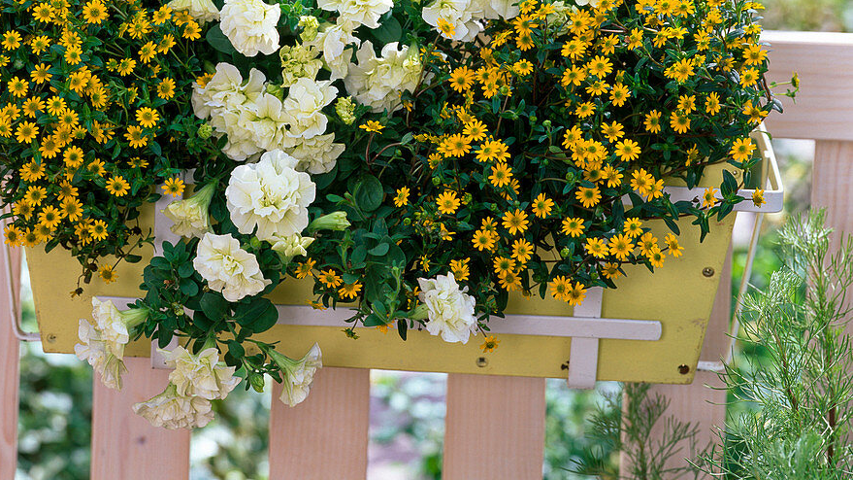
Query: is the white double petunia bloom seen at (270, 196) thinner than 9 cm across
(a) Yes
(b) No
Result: a
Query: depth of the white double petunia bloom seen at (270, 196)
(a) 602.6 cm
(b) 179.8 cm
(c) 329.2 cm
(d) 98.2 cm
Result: d
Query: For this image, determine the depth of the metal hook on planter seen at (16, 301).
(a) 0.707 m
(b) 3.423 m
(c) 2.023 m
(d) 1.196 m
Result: d
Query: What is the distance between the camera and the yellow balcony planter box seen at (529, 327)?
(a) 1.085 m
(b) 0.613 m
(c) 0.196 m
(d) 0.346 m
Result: a
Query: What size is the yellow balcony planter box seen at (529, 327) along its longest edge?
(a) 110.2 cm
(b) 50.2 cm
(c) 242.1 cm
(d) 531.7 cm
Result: b
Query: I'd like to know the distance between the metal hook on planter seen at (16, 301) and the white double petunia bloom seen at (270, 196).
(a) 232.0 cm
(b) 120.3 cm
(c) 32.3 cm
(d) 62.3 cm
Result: c
